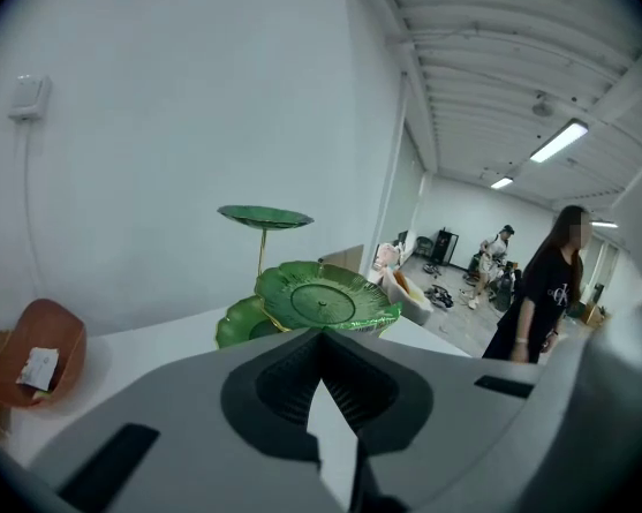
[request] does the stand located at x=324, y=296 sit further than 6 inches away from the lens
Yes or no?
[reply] Yes
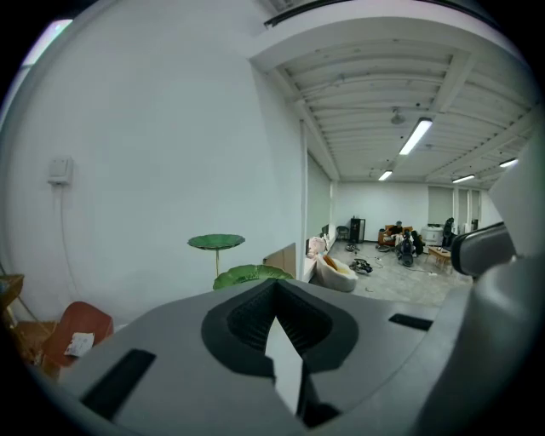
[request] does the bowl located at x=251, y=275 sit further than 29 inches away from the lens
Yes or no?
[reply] No
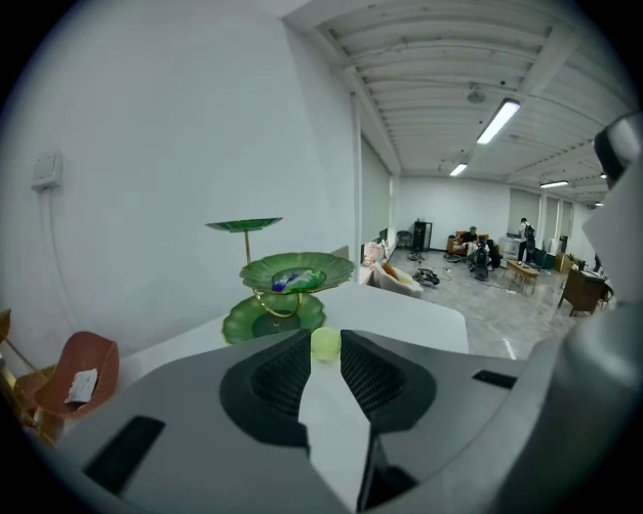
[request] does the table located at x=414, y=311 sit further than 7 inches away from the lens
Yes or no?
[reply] Yes
